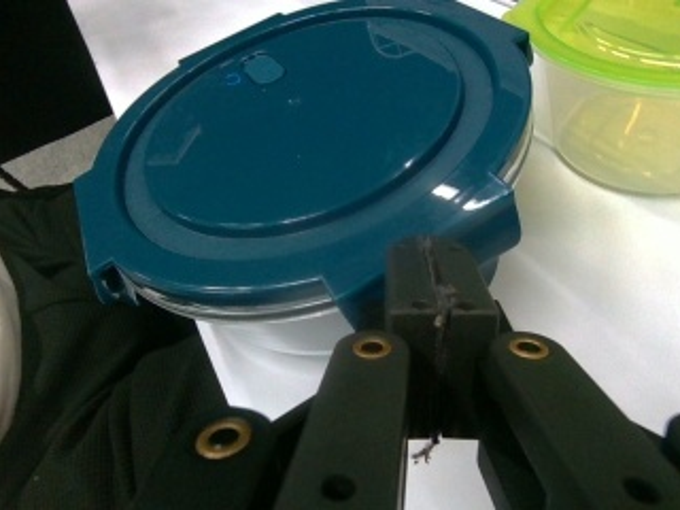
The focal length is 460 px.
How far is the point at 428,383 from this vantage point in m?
0.077

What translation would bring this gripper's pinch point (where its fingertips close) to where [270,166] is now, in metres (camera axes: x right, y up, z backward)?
(-0.038, 0.032, -0.023)

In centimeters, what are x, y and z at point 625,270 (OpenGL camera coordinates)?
(10.3, -0.6, -15.9)

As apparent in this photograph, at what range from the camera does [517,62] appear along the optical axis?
0.132 meters

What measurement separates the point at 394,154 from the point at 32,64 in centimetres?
146.1

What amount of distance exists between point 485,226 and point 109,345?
10.33 inches

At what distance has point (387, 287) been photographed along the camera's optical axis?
8.2cm

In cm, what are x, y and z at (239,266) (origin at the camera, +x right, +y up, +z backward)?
(-2.2, -0.3, -10.4)

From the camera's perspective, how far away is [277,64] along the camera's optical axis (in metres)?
0.180

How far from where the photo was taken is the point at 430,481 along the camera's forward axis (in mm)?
136

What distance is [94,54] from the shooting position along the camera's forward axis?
1.376 ft

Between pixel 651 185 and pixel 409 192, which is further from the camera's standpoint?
pixel 651 185

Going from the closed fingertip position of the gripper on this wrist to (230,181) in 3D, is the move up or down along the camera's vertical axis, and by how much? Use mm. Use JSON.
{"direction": "up", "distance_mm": 27}

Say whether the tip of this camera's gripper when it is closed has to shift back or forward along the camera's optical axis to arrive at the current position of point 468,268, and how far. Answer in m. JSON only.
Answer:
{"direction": "back", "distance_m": 0.027}

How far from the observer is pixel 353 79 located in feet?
0.529

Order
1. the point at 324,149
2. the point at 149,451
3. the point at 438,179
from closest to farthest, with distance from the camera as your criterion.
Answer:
the point at 438,179 → the point at 324,149 → the point at 149,451

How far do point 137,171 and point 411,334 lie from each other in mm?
128

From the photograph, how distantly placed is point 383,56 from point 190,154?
76mm

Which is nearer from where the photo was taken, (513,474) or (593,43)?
(513,474)

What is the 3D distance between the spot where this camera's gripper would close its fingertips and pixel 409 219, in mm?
18

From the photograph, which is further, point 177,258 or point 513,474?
point 177,258

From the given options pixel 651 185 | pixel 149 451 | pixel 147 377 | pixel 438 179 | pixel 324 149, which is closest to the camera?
pixel 438 179

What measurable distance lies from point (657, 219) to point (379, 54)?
0.403ft

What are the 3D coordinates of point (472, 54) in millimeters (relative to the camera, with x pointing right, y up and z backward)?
(45, 67, -151)

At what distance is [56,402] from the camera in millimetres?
261

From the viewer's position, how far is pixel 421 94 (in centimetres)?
13.7
